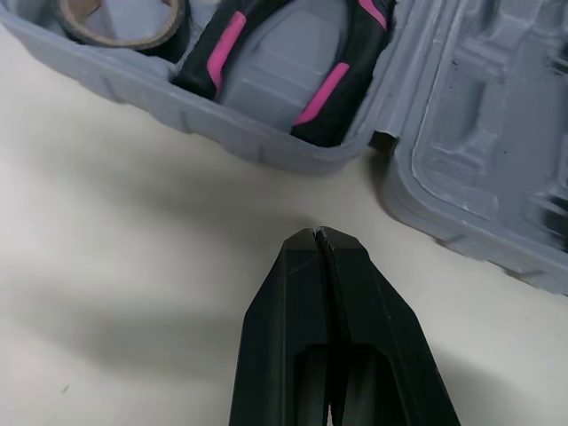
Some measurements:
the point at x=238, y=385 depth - 5 centimetres.
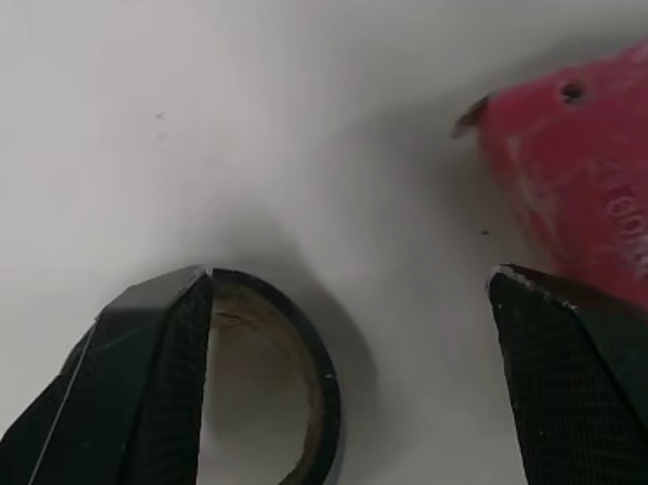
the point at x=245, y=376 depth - 11 centimetres.
